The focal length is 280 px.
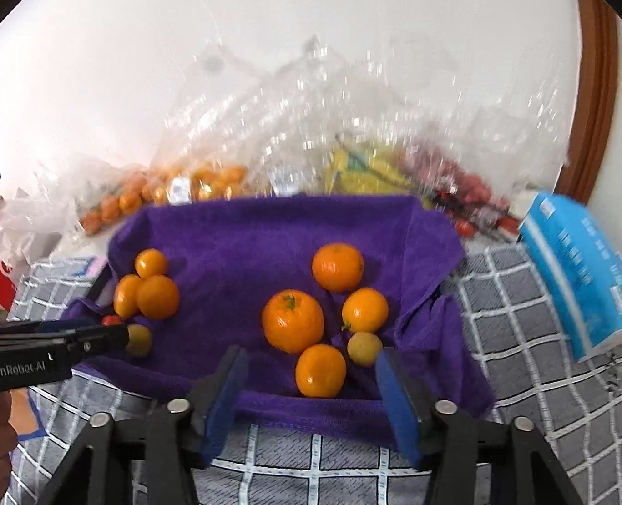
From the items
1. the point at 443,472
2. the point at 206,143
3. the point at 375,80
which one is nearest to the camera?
the point at 443,472

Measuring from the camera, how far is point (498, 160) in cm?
29.5

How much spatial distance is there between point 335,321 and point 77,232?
435 mm

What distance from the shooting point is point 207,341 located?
20.5 centimetres

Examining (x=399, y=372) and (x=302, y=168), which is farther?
(x=302, y=168)

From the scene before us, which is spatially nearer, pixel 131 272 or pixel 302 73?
pixel 131 272

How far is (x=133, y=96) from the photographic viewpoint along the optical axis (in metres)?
0.349

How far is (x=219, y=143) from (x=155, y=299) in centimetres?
22.9

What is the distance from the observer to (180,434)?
0.189 ft

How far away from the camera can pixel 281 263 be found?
0.853 ft

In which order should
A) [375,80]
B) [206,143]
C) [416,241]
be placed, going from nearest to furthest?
[416,241] < [375,80] < [206,143]

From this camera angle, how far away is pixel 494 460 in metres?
0.050

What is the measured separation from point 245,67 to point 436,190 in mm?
270

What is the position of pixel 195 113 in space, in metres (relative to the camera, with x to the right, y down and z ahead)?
(-0.152, -0.189, 0.321)

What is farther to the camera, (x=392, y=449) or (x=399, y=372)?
(x=392, y=449)

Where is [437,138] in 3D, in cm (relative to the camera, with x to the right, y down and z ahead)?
(16.0, -14.8, 31.1)

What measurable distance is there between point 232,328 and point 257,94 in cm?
28.8

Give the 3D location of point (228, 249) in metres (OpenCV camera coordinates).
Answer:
(-0.087, -0.005, 0.286)

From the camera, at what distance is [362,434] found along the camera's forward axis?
0.136m

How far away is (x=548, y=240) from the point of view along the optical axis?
0.194 meters

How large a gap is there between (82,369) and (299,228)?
0.268 m

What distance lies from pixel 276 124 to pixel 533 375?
1.207 ft

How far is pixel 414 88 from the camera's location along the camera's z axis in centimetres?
32.5
